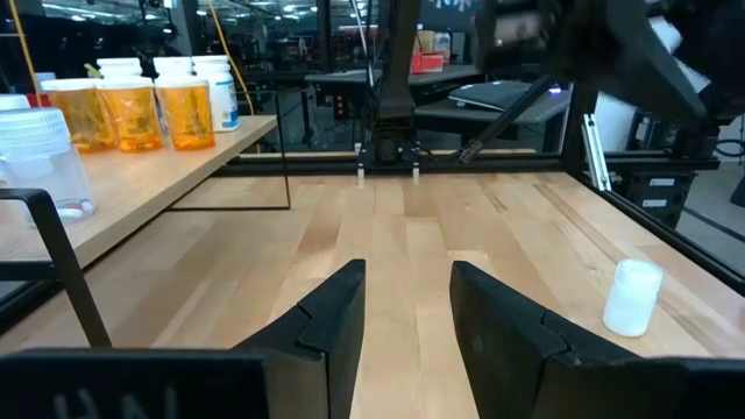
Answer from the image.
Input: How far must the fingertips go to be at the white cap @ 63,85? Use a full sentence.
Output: The distance from the fingertips to the white cap @ 63,85 is 40.0 cm.
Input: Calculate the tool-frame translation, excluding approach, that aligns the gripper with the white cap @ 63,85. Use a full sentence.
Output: The sideways and vertical offset from the gripper's axis to the white cap @ 63,85 is 29.7 cm to the left and 4.9 cm up.
